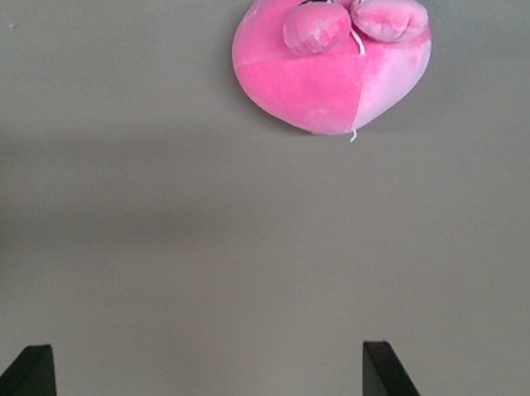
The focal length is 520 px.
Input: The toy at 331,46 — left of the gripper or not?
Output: no
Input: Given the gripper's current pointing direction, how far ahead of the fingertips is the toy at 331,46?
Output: 9.9 in along the approach axis.
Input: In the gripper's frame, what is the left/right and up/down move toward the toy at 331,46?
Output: It's 3.2 in to the right and 4.7 in up in the gripper's frame.
